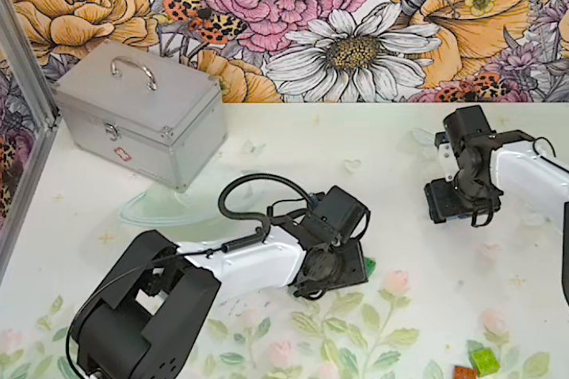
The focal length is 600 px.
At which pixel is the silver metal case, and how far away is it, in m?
(155, 112), 1.032 m
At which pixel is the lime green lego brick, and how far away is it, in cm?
(485, 361), 88.9 cm
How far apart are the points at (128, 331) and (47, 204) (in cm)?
66.4
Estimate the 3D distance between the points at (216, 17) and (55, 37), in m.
0.315
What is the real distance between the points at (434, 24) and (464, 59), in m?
0.113
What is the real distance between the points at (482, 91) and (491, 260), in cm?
40.4
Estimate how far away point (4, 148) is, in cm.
112.1
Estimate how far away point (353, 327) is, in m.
0.936
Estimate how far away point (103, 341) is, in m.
0.529
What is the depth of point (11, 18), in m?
1.083
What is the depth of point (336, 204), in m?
0.791
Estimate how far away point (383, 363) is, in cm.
90.5
